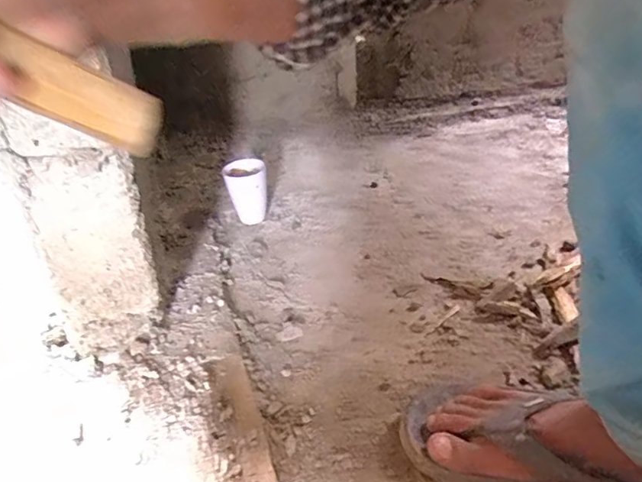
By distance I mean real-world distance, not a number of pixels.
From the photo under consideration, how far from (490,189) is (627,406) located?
0.646 metres

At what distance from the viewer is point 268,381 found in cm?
57.1

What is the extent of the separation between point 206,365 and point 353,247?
1.116ft

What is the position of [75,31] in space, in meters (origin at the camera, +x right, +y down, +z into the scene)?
(-0.103, -0.088, 0.201)

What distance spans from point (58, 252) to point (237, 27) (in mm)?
349

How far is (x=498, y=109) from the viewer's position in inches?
53.30

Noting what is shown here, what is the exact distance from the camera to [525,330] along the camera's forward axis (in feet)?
2.093

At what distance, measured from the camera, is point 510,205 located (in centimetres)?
92.0

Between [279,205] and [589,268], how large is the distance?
2.160 ft

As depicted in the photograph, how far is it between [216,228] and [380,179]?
36.3cm

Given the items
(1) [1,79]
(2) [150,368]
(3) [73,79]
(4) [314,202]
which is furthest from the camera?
(4) [314,202]

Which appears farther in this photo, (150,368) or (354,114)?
(354,114)

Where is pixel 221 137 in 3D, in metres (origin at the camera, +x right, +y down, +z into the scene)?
(-0.235, -0.243, 1.155)

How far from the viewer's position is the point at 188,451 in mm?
478

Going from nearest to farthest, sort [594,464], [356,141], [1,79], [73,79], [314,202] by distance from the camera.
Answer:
[1,79] → [73,79] → [594,464] → [314,202] → [356,141]

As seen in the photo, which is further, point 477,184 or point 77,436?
point 477,184

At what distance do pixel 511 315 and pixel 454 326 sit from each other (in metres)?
0.074

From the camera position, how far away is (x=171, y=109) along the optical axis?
3.261 ft

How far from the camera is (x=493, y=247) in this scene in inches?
31.80

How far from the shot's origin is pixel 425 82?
128.9 cm

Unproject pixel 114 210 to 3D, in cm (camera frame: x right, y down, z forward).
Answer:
(-22.1, -3.3, 51.3)

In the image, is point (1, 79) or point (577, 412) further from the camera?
point (577, 412)

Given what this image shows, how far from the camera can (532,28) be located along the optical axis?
1.329 meters
